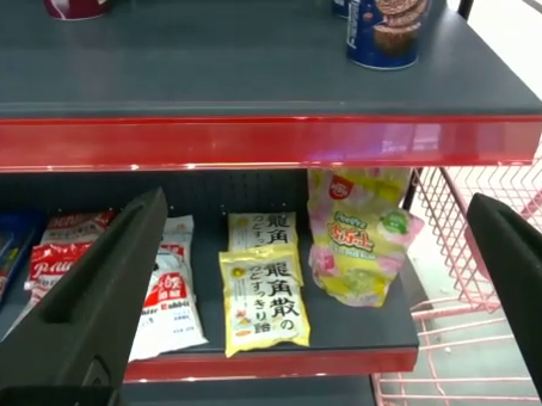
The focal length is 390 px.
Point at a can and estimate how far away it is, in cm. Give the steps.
Pixel: (385, 19)
Edges: (348, 35), (417, 35)
Span in pixels = 417 - 348 = 69 px
Actual span ≈ 5.8 cm
Depth = focal length * actual span / span in pixels = 390 * 5.8 / 69 = 32.8 cm
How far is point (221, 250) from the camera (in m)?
0.713
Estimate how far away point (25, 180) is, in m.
0.690
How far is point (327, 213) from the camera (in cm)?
59.1
